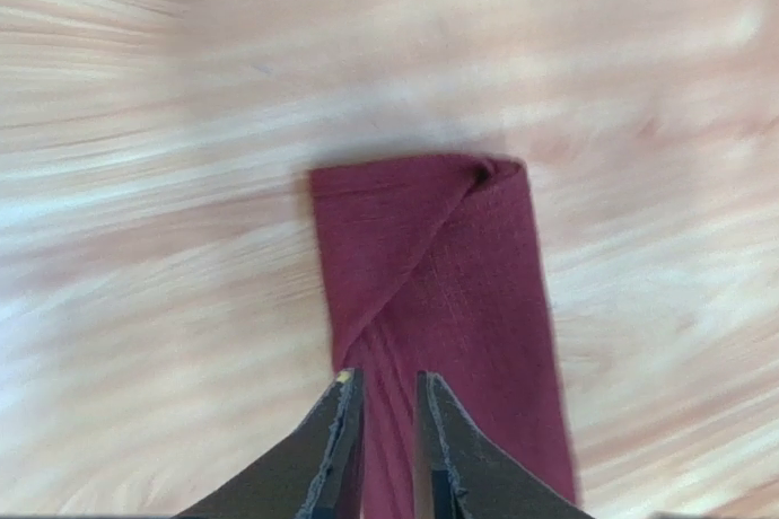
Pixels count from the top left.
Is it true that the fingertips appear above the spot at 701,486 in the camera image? Yes.
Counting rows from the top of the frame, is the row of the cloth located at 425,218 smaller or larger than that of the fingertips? The row number is smaller for the cloth located at 425,218.
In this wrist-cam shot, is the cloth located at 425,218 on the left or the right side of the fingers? My answer: right.
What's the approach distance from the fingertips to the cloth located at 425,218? Around 119 mm to go.
